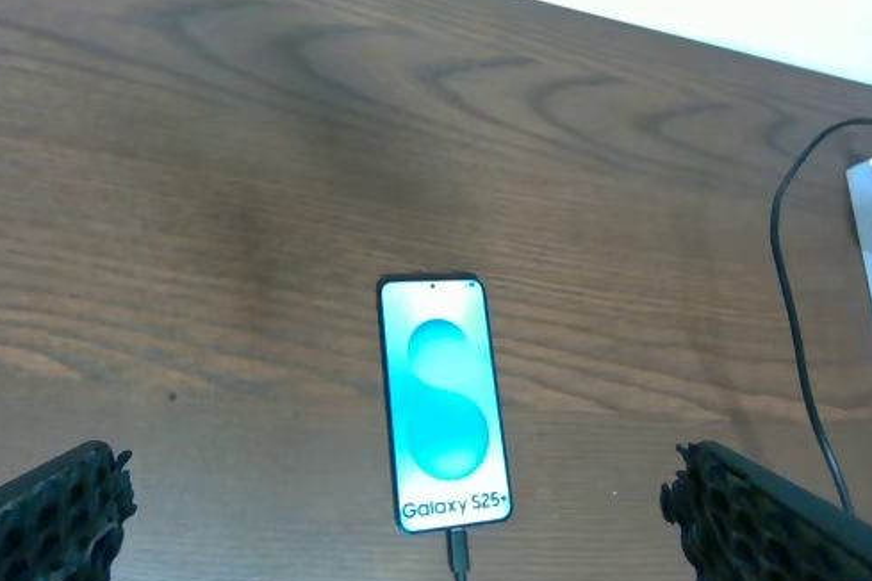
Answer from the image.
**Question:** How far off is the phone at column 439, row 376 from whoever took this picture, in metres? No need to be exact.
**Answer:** ~0.37 metres.

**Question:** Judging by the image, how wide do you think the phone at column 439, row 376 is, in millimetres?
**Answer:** ~74 millimetres.

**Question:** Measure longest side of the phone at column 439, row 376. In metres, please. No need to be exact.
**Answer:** ~0.16 metres.

